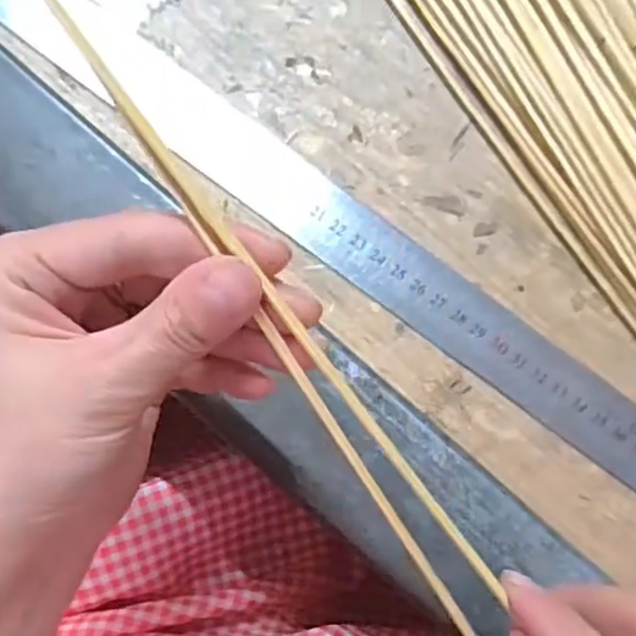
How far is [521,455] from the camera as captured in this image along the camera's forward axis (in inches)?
10.98

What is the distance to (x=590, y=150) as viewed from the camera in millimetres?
299

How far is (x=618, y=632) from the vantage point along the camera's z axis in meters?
0.195

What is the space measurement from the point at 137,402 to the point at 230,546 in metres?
0.233

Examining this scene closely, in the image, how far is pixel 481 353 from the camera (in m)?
0.285

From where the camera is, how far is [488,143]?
0.303m

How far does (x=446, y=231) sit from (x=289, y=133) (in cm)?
7.4

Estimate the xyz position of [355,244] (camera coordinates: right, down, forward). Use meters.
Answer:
(0.014, -0.026, 0.290)

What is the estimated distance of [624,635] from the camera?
0.194 meters

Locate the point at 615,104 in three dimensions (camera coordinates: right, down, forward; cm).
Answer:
(11.3, -7.7, 30.0)

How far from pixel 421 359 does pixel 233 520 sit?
164 millimetres

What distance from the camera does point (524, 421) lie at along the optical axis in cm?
28.3

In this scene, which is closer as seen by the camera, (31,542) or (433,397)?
(31,542)

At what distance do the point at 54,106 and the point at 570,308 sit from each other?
0.223m

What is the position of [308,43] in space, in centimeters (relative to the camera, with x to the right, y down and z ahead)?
(-0.6, -10.5, 30.6)

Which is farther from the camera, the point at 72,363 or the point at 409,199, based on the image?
the point at 409,199

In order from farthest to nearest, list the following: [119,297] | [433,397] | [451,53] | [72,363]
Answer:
[451,53] > [433,397] > [119,297] > [72,363]

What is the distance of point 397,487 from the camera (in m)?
0.268

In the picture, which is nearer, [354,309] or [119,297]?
[119,297]

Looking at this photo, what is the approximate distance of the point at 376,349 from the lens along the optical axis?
282 millimetres

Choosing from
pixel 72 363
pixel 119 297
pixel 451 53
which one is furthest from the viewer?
pixel 451 53

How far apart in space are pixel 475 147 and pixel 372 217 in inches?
1.97

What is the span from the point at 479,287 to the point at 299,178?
0.085 metres
